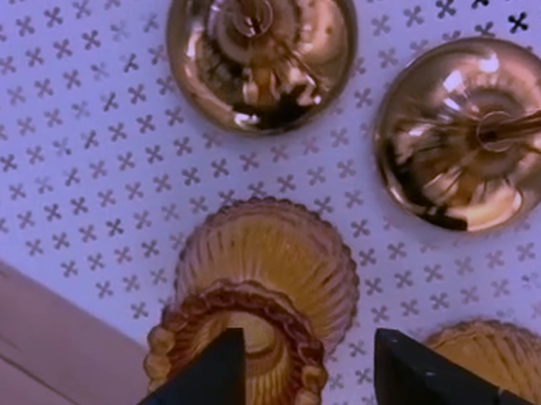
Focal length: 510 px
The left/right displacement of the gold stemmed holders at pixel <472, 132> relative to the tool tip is 5.3 centimetres to the right.
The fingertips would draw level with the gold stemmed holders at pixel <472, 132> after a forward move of 7.1 centimetres.
